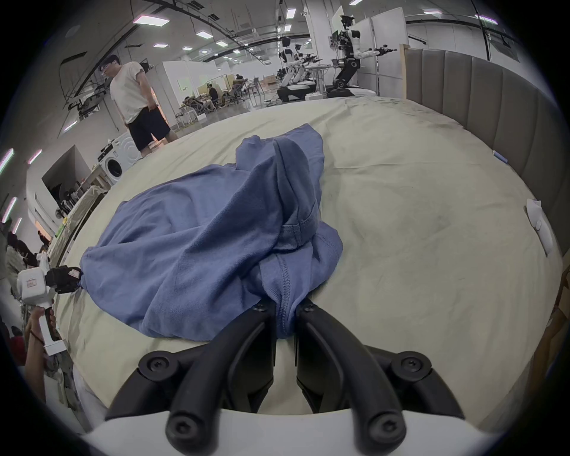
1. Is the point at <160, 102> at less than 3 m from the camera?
no
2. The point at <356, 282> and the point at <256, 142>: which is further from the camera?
The point at <256, 142>, I'd say.
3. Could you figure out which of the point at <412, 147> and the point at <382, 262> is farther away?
The point at <412, 147> is more distant.
